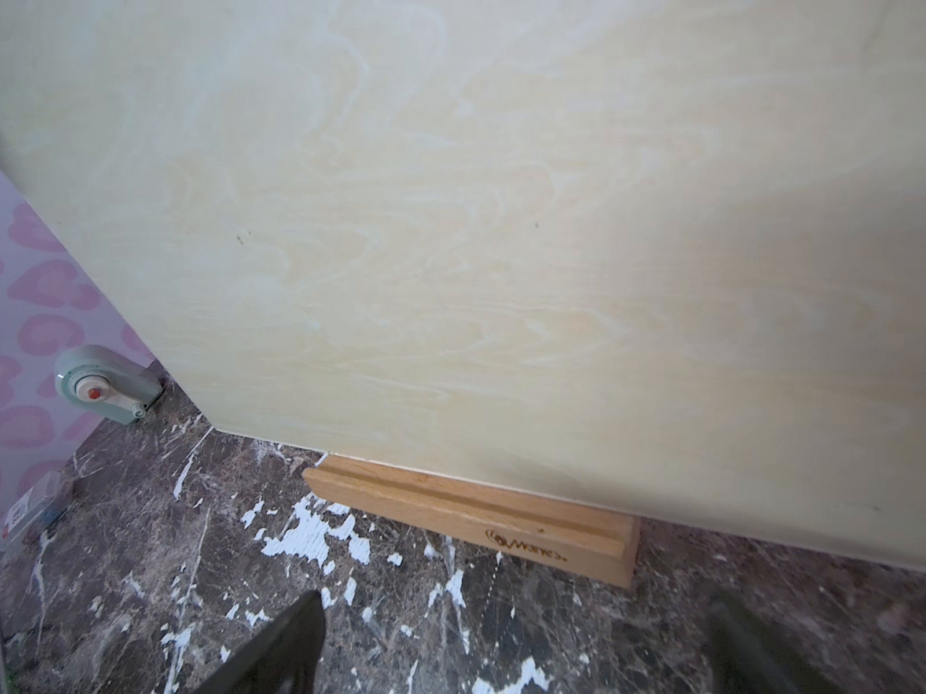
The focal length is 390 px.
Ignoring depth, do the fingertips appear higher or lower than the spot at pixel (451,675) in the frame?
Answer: higher
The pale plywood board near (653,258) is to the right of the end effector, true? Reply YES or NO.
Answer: YES
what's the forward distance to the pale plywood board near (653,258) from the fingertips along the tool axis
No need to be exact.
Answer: ~0.03 meters
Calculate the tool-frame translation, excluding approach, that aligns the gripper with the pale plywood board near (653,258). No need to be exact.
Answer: 0.03 meters right, 0.06 meters up
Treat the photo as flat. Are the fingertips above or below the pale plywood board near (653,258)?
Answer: below
